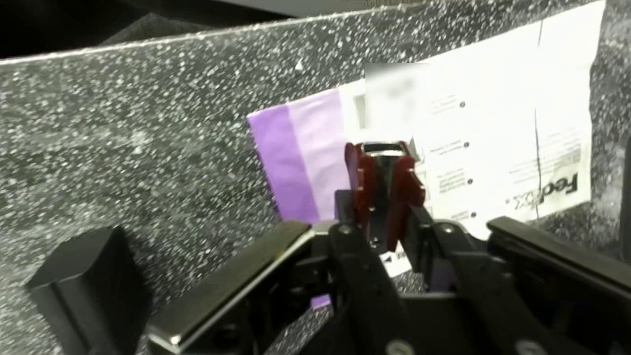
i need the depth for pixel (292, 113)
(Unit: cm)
27.0 cm
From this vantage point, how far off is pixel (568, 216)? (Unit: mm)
353 mm
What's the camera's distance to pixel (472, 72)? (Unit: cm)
28.5 cm
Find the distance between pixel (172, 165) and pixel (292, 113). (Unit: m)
0.096 m
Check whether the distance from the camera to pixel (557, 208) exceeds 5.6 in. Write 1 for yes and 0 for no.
1
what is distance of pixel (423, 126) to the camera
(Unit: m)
0.289 m
